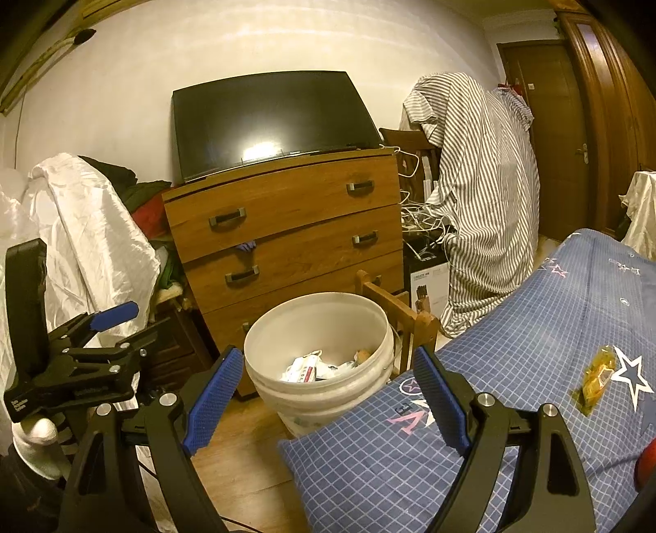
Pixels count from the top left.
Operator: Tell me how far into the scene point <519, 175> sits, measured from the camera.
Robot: 112.3 centimeters.
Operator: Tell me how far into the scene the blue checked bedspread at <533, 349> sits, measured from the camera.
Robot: 28.9 centimeters.
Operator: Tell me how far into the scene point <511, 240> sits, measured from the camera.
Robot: 110.1 centimeters.
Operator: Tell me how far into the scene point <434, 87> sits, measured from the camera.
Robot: 100.2 centimeters.
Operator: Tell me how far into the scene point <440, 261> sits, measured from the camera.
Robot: 98.7 centimeters.
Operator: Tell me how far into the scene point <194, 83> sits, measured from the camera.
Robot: 70.1 centimeters.
